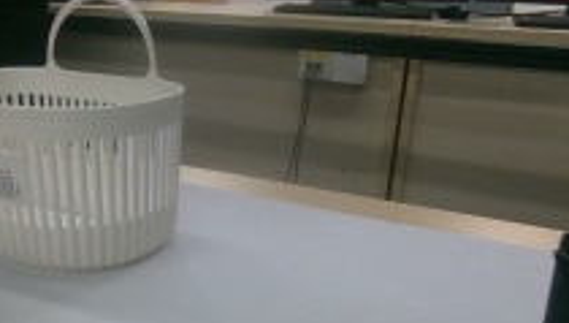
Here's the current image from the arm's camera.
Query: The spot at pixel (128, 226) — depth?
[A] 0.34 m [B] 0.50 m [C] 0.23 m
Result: [A]
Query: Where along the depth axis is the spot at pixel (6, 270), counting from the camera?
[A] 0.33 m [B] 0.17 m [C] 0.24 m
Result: [A]
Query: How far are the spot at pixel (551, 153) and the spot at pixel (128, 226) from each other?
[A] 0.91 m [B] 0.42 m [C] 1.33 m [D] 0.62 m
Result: [C]
